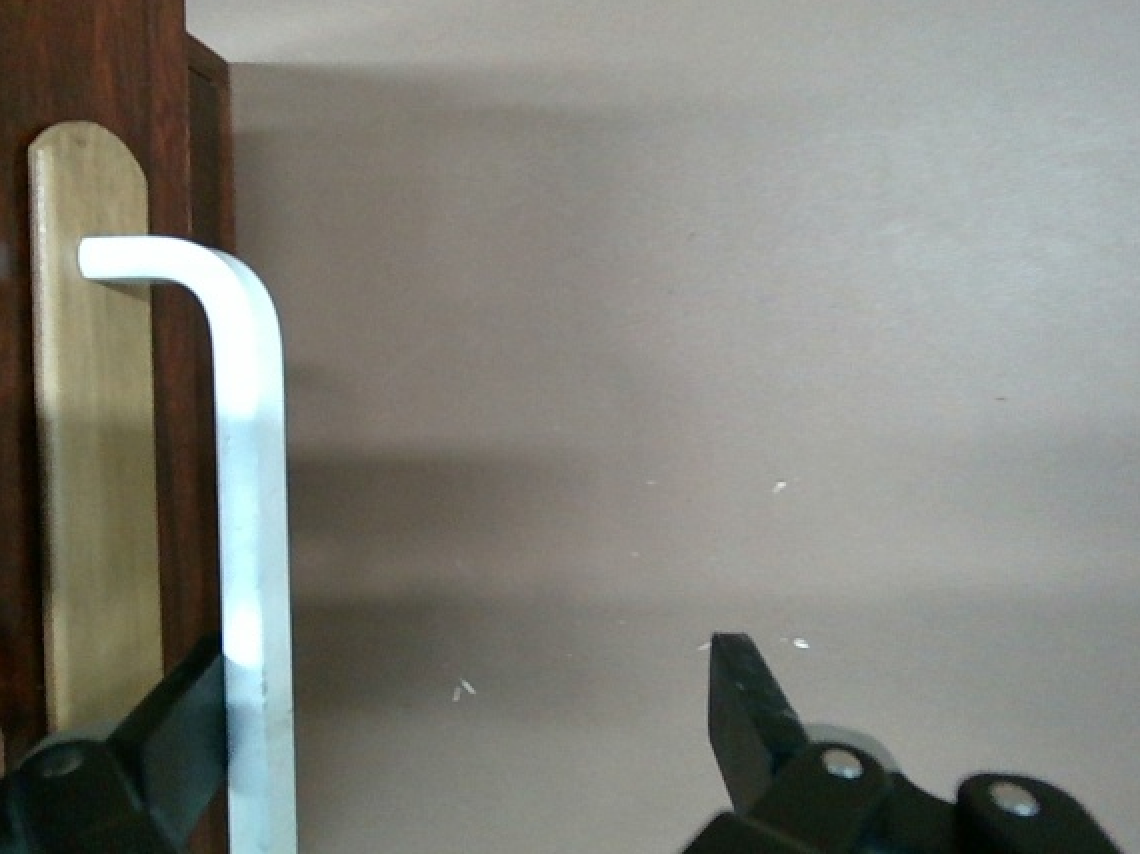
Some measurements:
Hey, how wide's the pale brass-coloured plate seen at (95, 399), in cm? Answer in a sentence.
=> The estimated width of the pale brass-coloured plate seen at (95, 399) is 2.2 centimetres.
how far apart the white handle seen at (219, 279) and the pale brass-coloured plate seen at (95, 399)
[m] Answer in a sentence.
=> The estimated distance from the pale brass-coloured plate seen at (95, 399) to the white handle seen at (219, 279) is 0.035 metres.
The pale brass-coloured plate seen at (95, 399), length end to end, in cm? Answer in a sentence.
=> The estimated length of the pale brass-coloured plate seen at (95, 399) is 11.1 centimetres.
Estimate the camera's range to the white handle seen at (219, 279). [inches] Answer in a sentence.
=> The depth of the white handle seen at (219, 279) is 5.3 inches.
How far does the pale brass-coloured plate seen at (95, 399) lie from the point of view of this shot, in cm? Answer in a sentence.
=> The camera sees the pale brass-coloured plate seen at (95, 399) at a depth of 14.3 centimetres.
